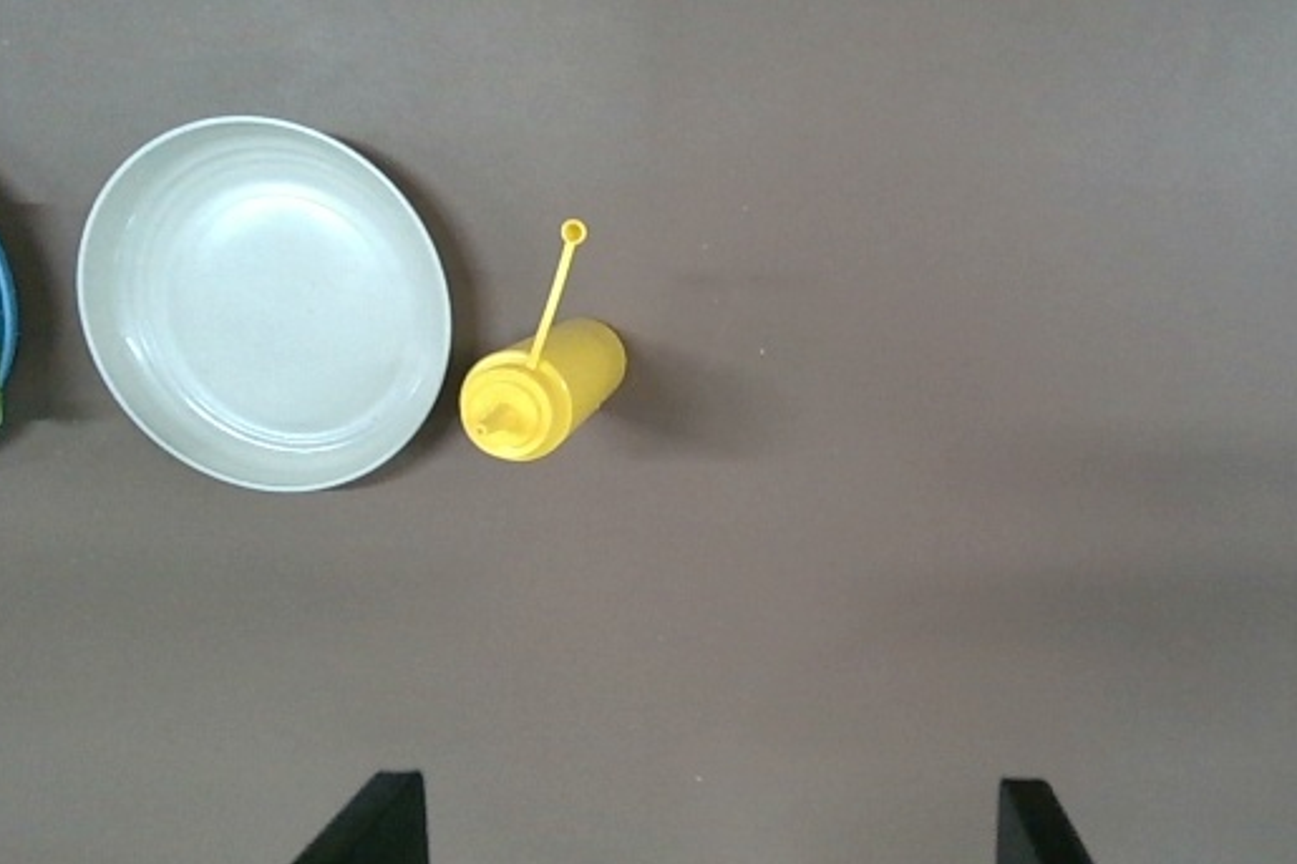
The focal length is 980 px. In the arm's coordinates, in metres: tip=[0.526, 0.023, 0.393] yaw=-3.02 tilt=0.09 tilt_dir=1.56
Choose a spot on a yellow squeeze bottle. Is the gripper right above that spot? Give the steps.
Yellow squeeze bottle: pixel (530, 391)
Where the gripper would land: (766, 409)
Gap right in the picture: about -0.092 m
Gap up in the picture: about 0.034 m
Picture right, in the arm's axes = (cos(yaw), sin(yaw)) = (cos(-3.02), sin(-3.02)) = (-0.993, -0.121)
Picture up, in the arm's axes = (-sin(yaw), cos(yaw)) = (0.121, -0.993)
Move = gap right * picture right + gap up * picture up = -0.092 * (-0.993, -0.121) + 0.034 * (0.121, -0.993) = (0.095, -0.023) m
New position = tip + move = (0.526, 0.023) + (0.095, -0.023) = (0.621, 0.000) m
Distance to move = sqrt(0.095^2 + (-0.023)^2) = 0.098 m
Lined up (within 0.02 m)? 0.098 >= 0.02, so no
